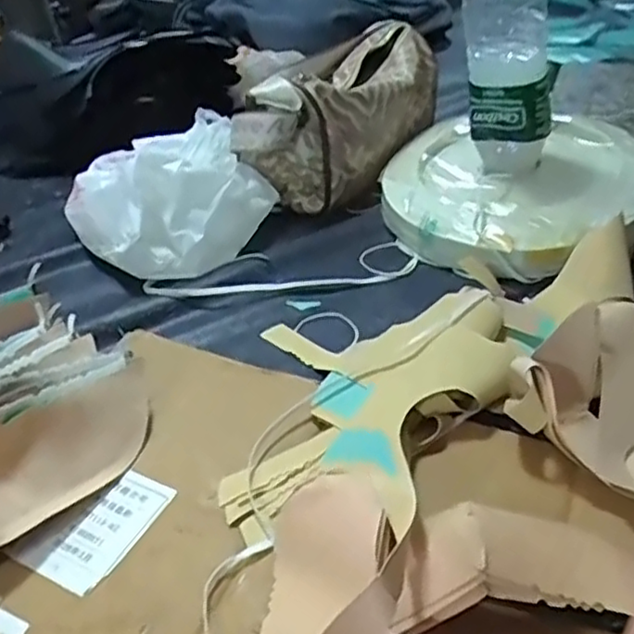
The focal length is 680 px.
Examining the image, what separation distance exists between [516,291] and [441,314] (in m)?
0.087

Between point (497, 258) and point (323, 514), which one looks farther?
point (497, 258)

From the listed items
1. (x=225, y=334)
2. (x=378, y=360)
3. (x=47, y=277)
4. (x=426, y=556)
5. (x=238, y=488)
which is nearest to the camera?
(x=426, y=556)

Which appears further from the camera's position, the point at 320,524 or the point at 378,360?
the point at 378,360

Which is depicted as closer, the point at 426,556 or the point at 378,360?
the point at 426,556

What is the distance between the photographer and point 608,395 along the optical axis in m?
0.433

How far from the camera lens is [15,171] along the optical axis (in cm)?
80.0

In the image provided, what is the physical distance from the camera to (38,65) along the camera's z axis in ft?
2.640

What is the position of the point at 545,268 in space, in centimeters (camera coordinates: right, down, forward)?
(18.6, -4.0, 55.1)

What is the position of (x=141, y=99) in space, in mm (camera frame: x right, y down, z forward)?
(-205, -254, 792)

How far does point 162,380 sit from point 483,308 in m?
0.241

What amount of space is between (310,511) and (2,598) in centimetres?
17.5

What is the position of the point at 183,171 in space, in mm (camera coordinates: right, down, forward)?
(-112, -123, 571)

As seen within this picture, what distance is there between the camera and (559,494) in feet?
1.297

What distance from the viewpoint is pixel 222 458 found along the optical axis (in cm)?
44.7

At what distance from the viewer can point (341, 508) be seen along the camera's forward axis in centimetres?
36.7

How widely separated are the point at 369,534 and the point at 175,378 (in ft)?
0.686

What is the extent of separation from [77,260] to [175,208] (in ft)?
0.419

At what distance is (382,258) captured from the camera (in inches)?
24.00

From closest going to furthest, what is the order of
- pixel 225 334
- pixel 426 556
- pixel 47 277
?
1. pixel 426 556
2. pixel 225 334
3. pixel 47 277

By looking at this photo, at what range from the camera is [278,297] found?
57.4 centimetres

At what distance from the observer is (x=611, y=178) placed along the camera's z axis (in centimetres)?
59.2

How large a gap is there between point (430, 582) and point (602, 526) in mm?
112
